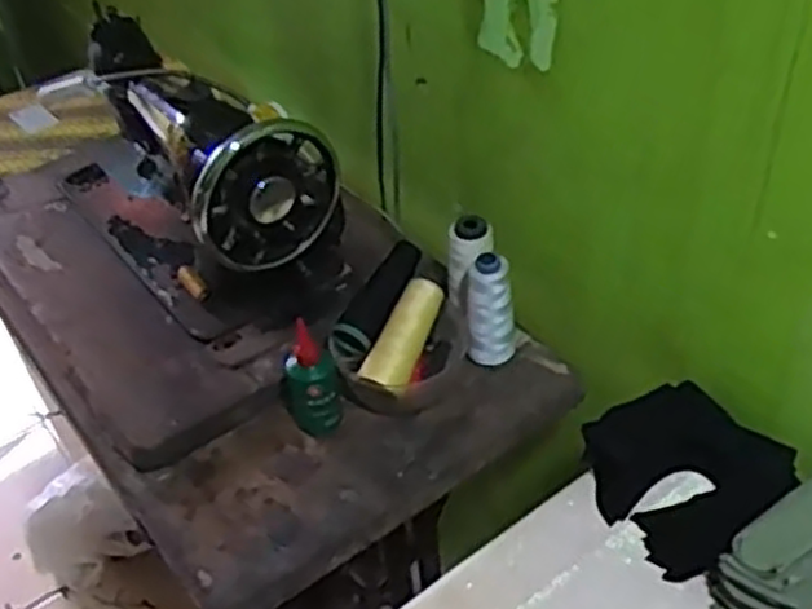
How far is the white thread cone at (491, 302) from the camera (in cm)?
86.0
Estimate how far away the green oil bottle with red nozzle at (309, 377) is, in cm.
82.4
